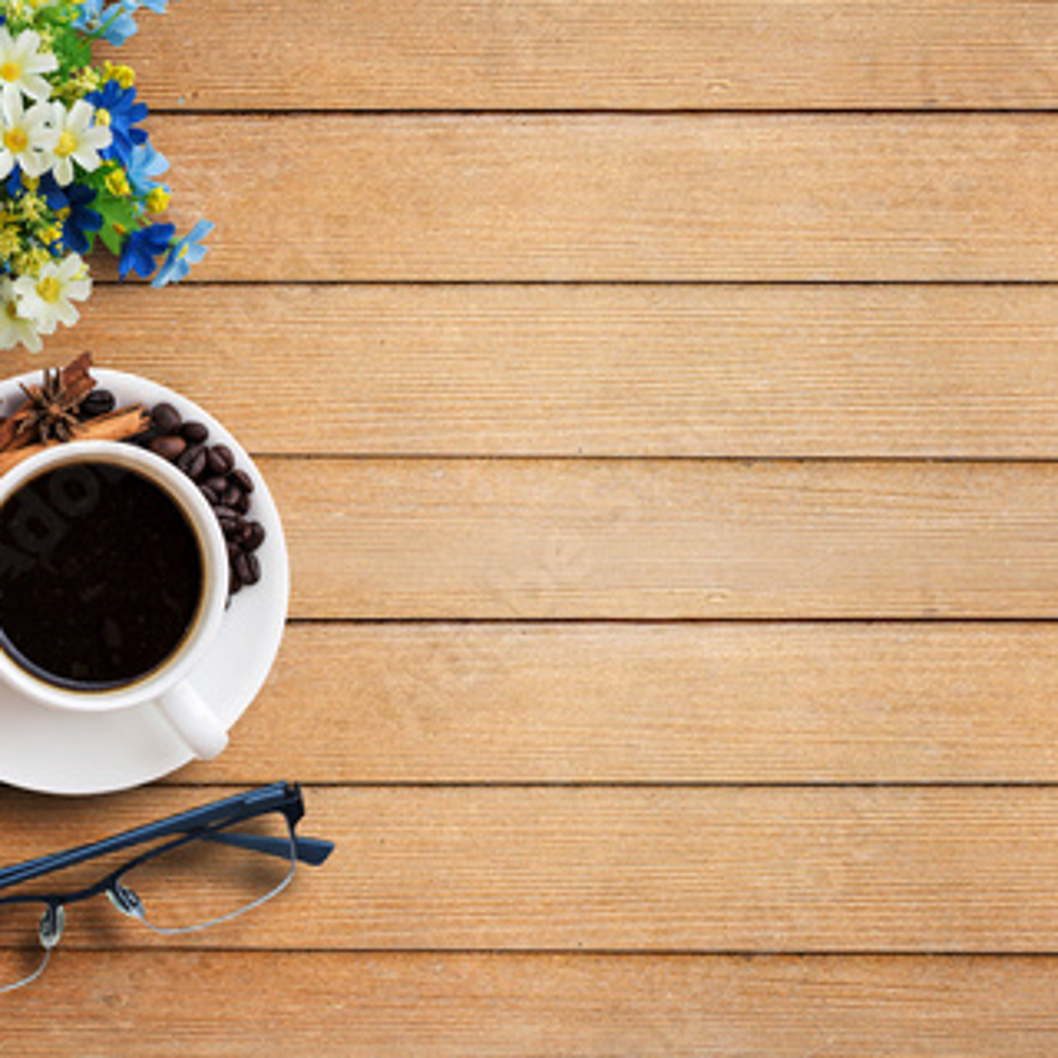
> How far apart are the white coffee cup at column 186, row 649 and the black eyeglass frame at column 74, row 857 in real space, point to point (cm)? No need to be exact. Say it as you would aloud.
eight centimetres
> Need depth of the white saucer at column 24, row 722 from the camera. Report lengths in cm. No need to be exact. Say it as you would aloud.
fifty-four centimetres
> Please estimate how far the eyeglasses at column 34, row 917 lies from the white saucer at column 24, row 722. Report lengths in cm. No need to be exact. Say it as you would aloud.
eight centimetres
